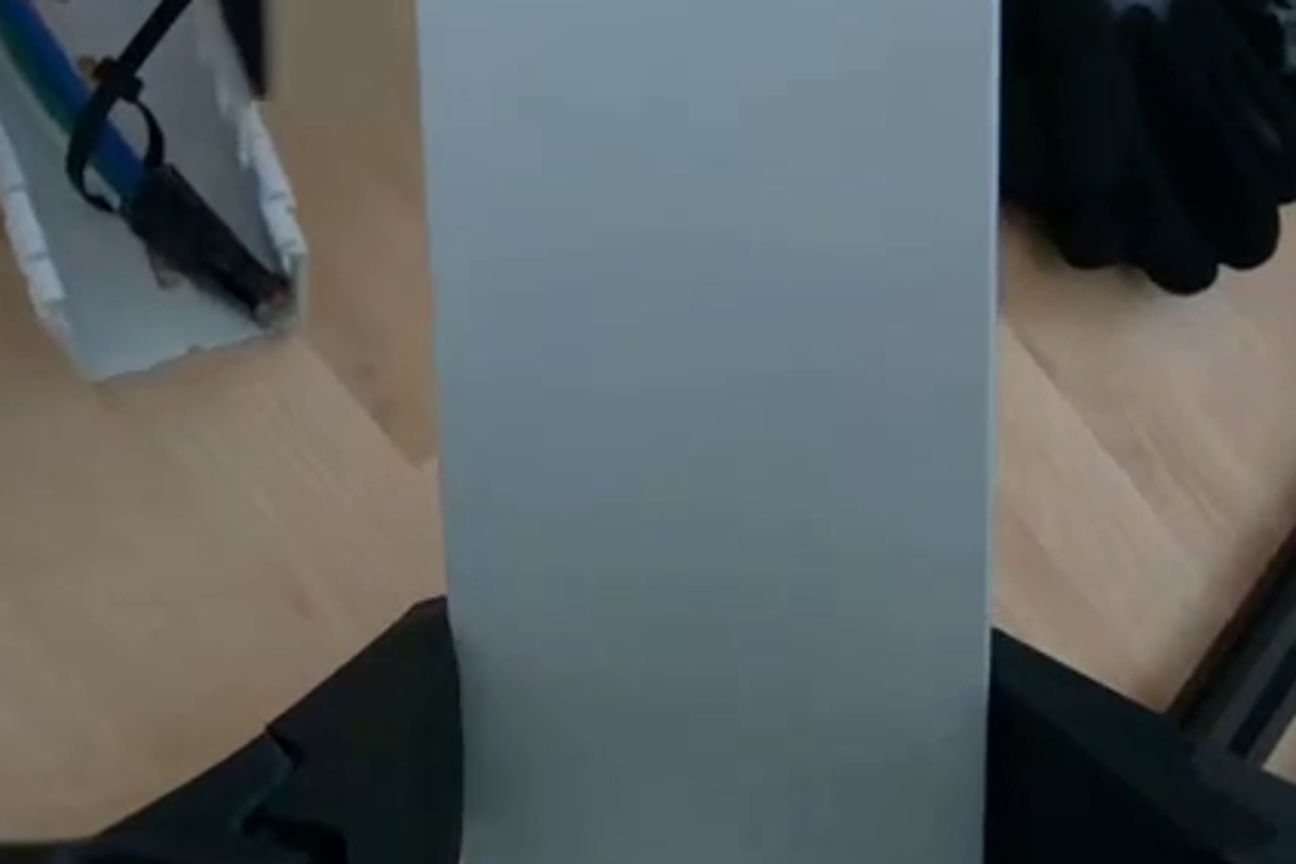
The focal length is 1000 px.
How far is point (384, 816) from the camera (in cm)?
7.3
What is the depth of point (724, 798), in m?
0.092
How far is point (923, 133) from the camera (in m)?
0.083
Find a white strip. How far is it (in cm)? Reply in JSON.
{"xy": [706, 390], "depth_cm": 8.7}
